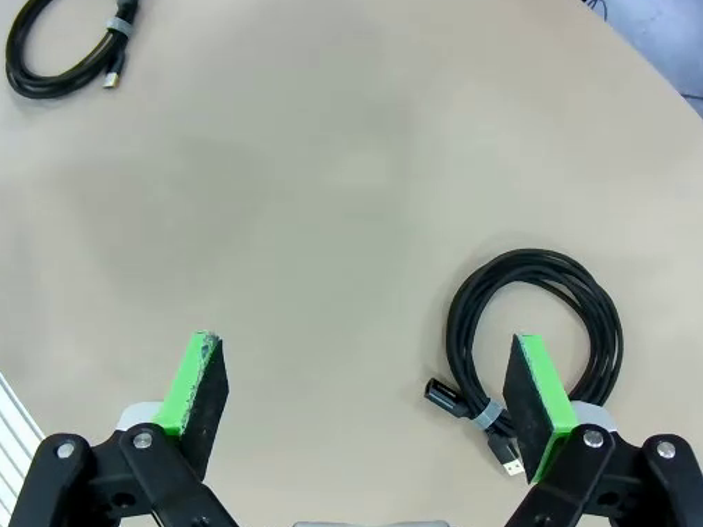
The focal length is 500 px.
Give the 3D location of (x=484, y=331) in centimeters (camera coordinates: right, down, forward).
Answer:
(9.5, 4.9, 34.8)

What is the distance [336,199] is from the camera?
14.24 inches

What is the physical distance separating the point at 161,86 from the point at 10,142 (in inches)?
6.20

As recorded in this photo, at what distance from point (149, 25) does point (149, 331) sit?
0.266 metres

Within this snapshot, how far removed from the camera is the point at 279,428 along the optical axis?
0.339 m

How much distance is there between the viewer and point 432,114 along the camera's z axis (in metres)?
0.371

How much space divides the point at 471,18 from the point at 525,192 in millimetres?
158

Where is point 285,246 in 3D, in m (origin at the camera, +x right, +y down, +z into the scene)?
(-0.047, -0.012, 0.357)

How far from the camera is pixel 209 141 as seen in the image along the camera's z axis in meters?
0.369

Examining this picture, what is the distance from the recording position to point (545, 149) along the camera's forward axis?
36.7 cm

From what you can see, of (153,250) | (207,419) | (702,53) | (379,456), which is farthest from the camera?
(702,53)

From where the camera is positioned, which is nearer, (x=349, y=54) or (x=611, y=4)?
(x=349, y=54)

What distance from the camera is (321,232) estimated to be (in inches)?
14.11

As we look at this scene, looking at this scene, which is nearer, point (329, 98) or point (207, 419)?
point (207, 419)

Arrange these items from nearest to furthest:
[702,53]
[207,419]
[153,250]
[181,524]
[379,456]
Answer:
[181,524] → [207,419] → [379,456] → [153,250] → [702,53]

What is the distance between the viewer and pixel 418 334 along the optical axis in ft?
1.142

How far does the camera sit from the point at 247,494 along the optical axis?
1.088 ft

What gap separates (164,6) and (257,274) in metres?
0.262

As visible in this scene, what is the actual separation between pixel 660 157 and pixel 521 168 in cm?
13.5

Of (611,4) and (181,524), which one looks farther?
(611,4)

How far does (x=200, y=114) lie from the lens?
0.372 meters

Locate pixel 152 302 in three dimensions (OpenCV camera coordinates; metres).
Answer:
(-0.148, 0.029, 0.352)

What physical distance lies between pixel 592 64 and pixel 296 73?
0.832 feet
